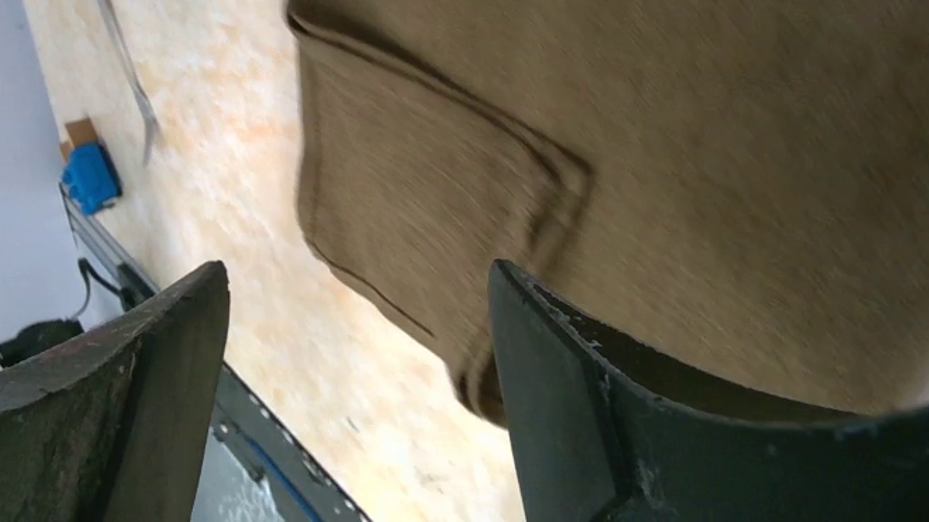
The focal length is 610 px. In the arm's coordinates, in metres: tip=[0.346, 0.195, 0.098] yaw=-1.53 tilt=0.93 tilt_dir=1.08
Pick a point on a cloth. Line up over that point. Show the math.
Cloth: at (670, 11)
Where the gripper would land: (550, 182)
Offset right in the image ≈ 0.027 m
Offset up in the image ≈ 0.058 m
Image right, in the arm's axes = (cos(yaw), sin(yaw)) = (cos(-1.53), sin(-1.53)) = (0.041, -0.999)
Image up, in the arm's axes = (-sin(yaw), cos(yaw)) = (0.999, 0.041)
Move = offset right × image right + offset up × image up = 0.027 × (0.041, -0.999) + 0.058 × (0.999, 0.041) = (0.059, -0.025) m
Target = tip + move = (0.346, 0.195) + (0.059, -0.025) = (0.405, 0.170) m
Distance to move = √(0.059² + (-0.025)²) = 0.064 m
Lined up before moving (within 0.02 m)? 0.064 ≥ 0.02, so no
